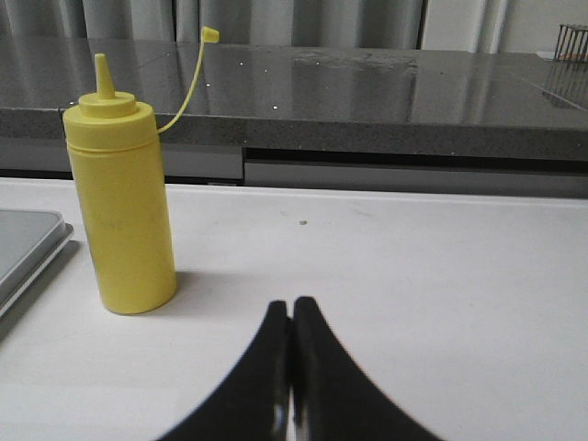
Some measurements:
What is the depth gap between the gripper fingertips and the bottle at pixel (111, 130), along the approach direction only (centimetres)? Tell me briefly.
20.2 cm.
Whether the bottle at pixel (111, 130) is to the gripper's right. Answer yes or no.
no
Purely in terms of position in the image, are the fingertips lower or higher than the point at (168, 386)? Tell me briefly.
In the image, the fingertips appear higher than the point at (168, 386).
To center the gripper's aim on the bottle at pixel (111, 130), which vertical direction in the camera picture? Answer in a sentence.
Nudge it up.
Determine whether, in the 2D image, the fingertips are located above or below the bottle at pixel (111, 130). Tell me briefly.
In the 2D image, the fingertips are below the bottle at pixel (111, 130).
